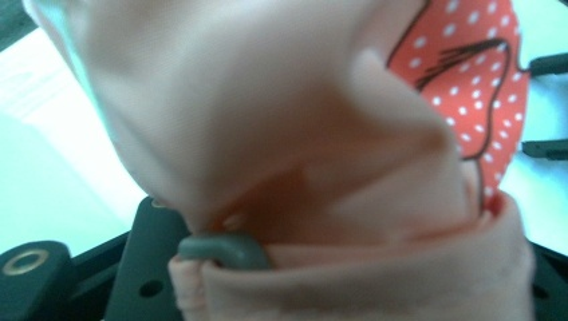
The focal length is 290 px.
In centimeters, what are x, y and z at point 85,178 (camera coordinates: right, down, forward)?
(-17.5, 1.6, 25.4)

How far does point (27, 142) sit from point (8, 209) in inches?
2.36

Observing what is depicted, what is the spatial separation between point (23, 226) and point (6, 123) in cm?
10.0

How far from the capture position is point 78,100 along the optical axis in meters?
0.273

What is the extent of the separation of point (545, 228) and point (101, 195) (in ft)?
1.328

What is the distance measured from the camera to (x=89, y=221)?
0.241m

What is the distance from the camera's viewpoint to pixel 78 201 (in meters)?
0.247

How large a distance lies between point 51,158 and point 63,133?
0.98 inches

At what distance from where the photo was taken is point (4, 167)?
25.1cm

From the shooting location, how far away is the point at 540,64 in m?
0.288

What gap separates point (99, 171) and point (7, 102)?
0.115 meters

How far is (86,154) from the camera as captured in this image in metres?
0.260

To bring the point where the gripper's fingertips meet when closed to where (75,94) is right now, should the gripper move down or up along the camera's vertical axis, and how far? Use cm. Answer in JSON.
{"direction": "up", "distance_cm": 6.5}

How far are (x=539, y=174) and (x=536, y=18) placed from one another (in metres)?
0.189

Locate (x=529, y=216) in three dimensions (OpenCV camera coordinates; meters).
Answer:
(0.231, 0.052, 0.271)

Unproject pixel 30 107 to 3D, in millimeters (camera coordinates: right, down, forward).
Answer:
(-237, -50, 269)

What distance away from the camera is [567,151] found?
0.251 m

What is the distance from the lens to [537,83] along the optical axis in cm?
30.9

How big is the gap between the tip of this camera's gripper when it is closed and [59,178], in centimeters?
24.9

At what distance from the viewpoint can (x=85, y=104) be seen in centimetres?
27.3

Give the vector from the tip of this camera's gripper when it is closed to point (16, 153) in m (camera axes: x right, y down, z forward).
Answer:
(-0.247, -0.009, 0.144)
